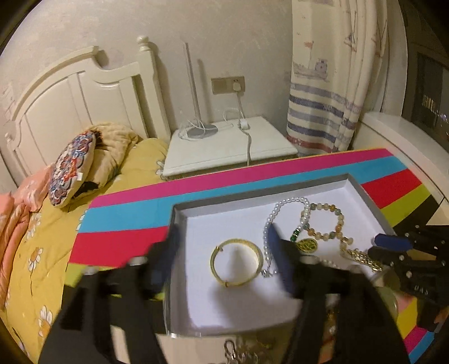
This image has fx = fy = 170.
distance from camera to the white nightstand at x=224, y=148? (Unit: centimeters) roughly 67.9 centimeters
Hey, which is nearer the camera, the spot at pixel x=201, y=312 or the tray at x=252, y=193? the spot at pixel x=201, y=312
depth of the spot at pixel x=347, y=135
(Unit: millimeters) roughly 451 millimeters
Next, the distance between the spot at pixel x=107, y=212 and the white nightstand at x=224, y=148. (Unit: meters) roughly 0.505 meters
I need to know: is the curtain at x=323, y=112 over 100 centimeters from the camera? no
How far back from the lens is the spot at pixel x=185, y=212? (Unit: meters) roughly 0.240 meters
